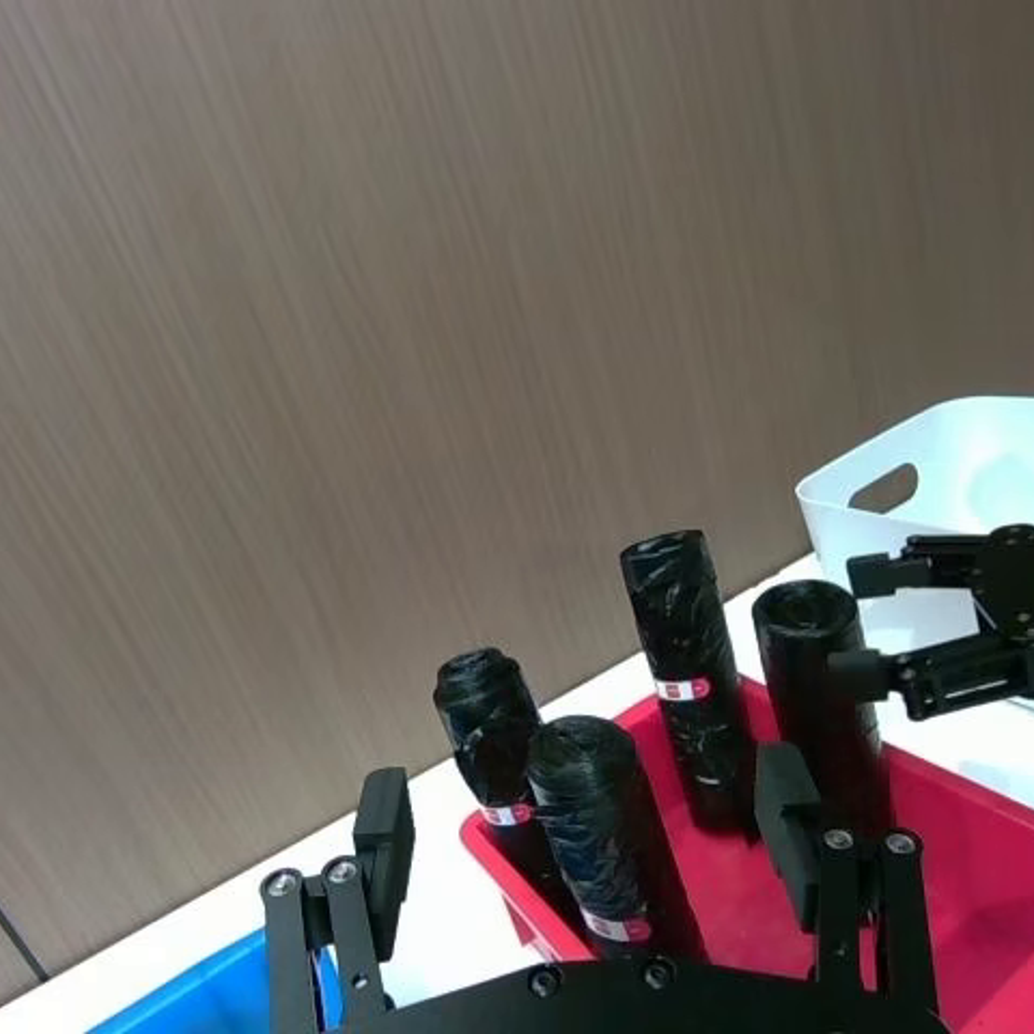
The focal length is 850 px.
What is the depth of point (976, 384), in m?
0.796
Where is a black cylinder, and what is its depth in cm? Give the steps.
Pixel: (599, 817)
Edge pixels: (558, 863), (662, 827)
Span in pixels = sqrt((662 - 558)**2 + (863 - 827)**2) = 110 px
True span ~ 4.0 cm
Depth = focal length * true span / span in pixels = 850 * 4.0 / 110 = 30.9 cm
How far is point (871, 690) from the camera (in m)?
0.313
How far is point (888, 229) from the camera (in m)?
0.713
